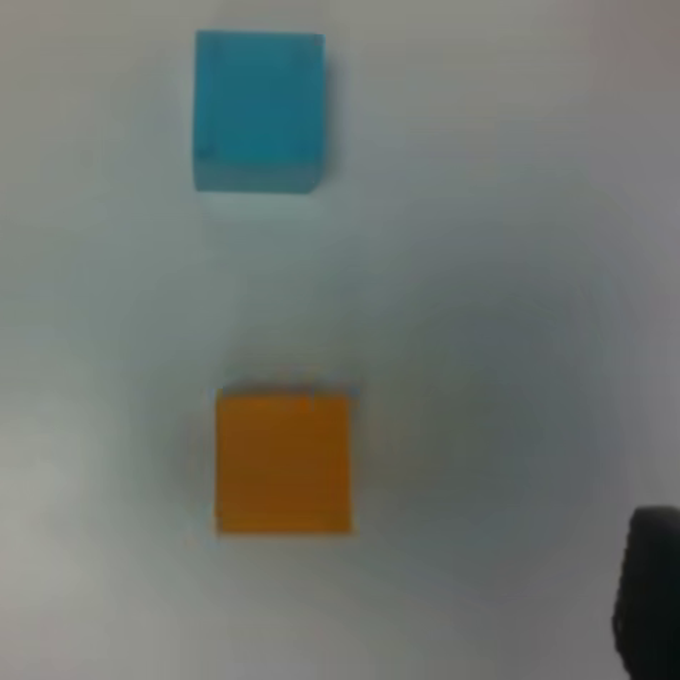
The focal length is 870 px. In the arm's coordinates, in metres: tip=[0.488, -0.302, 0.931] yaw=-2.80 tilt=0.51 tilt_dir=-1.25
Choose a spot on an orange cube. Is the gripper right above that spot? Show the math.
Orange cube: pixel (283, 460)
Spot straight below the gripper: (213, 501)
Error right in the image ≈ 0.020 m
Error up in the image ≈ 0.012 m
Image right, in the arm's axes = (cos(yaw), sin(yaw)) = (cos(-2.80), sin(-2.80)) = (-0.942, -0.335)
Image up, in the arm's axes = (-sin(yaw), cos(yaw)) = (0.335, -0.942)
Move = error right × image right + error up × image up = 0.020 × (-0.942, -0.335) + 0.012 × (0.335, -0.942) = (-0.015, -0.018) m
New position = tip + move = (0.488, -0.302) + (-0.015, -0.018) = (0.473, -0.320) m
Distance to move = √((-0.015)² + (-0.018)²) = 0.023 m
Lined up (within 0.02 m)? 0.023 ≥ 0.02, so no
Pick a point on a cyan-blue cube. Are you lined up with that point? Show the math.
Cyan-blue cube: pixel (259, 109)
Spot straight below the gripper: (213, 501)
Error right in the image ≈ 0.014 m
Error up in the image ≈ 0.114 m
Image right, in the arm's axes = (cos(yaw), sin(yaw)) = (cos(-2.80), sin(-2.80)) = (-0.942, -0.335)
Image up, in the arm's axes = (-sin(yaw), cos(yaw)) = (0.335, -0.942)
Move = error right × image right + error up × image up = 0.014 × (-0.942, -0.335) + 0.114 × (0.335, -0.942) = (0.025, -0.112) m
New position = tip + move = (0.488, -0.302) + (0.025, -0.112) = (0.513, -0.414) m
Distance to move = √(0.025² + (-0.112)²) = 0.115 m
Lined up (within 0.02 m)? 0.115 ≥ 0.02, so no
